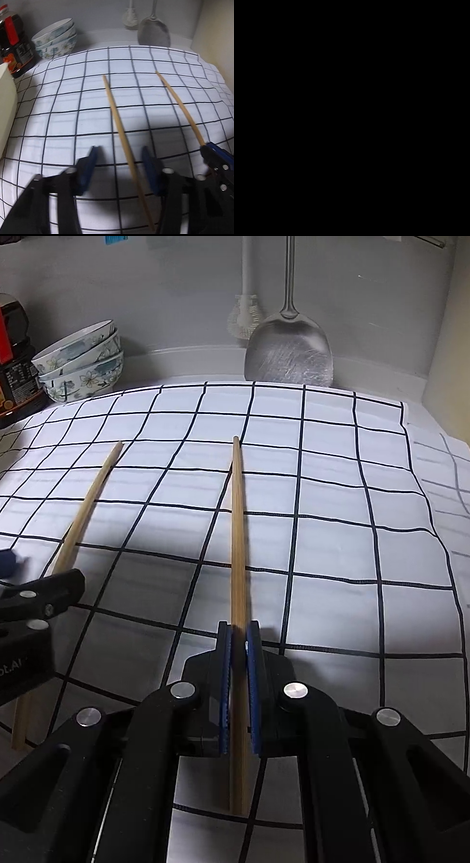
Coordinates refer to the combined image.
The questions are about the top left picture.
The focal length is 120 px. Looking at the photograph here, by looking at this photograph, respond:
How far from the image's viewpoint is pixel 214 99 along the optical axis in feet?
0.545

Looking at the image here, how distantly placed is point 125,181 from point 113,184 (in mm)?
13

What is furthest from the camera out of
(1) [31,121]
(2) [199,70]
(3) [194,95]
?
(2) [199,70]

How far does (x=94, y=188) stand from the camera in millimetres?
104

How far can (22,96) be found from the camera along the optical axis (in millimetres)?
183

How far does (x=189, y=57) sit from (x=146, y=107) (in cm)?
20.4

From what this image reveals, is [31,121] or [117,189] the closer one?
[117,189]

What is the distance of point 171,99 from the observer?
0.167 meters

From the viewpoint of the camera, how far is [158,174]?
0.241ft

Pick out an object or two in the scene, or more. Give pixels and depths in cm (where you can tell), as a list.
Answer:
- checked cloth [74, 99]: 17.1 cm
- dark sauce bottle [12, 42]

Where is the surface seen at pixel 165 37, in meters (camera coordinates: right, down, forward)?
(0.122, -0.206, 0.225)

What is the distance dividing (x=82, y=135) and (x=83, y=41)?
0.307m

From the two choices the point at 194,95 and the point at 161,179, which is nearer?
the point at 161,179

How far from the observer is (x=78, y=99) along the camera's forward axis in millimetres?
171

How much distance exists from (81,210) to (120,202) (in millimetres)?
44

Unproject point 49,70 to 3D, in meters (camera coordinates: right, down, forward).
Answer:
(-0.151, -0.104, 0.207)

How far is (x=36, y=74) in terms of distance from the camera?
0.684 ft

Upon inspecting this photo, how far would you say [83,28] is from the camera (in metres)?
0.261
